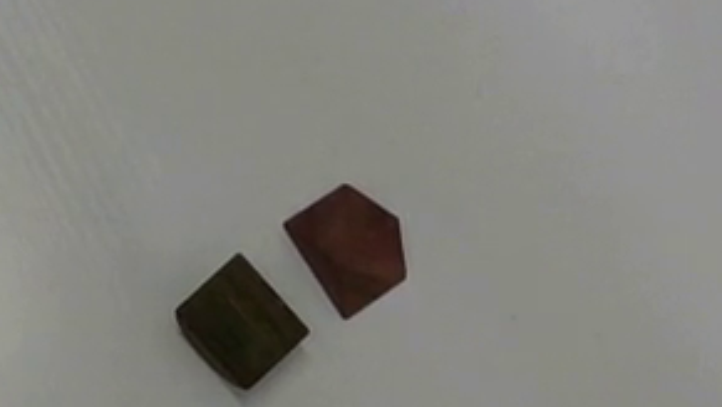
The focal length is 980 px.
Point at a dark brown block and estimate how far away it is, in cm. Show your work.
Location: (234, 321)
Endpoints: (204, 286), (275, 363)
Size in pixels = √((275 - 204)² + (363 - 286)²) = 105 px
True size ≈ 3.4 cm
Depth = focal length × true size / size in pixels = 980 × 3.4 / 105 = 31.7 cm
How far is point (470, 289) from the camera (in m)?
0.358
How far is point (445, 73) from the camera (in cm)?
36.5
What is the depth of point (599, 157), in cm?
37.8
